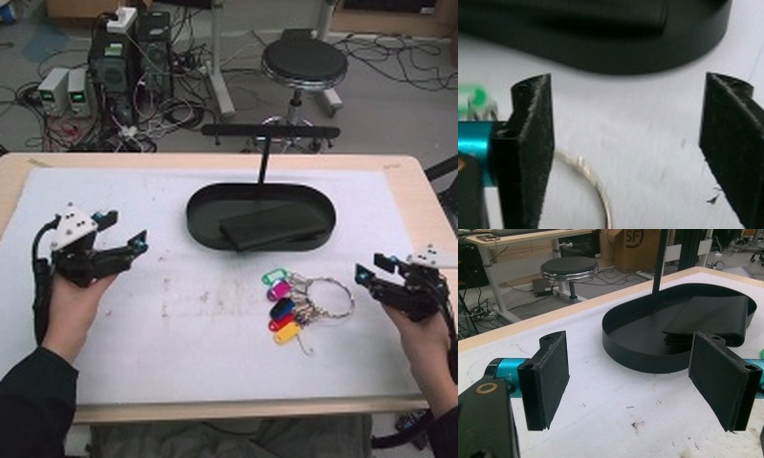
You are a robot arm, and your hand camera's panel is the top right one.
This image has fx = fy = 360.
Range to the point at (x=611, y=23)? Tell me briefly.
0.218 m.
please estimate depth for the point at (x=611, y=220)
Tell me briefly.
Estimated at 0.165 m.
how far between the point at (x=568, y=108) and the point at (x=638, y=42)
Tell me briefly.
Approximately 0.056 m.
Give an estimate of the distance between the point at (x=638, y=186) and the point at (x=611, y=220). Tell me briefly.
0.022 m or so.
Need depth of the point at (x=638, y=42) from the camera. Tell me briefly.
0.210 m or so.
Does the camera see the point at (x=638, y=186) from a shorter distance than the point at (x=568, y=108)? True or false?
True.
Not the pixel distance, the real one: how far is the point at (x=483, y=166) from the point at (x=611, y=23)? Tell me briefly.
Approximately 0.156 m.
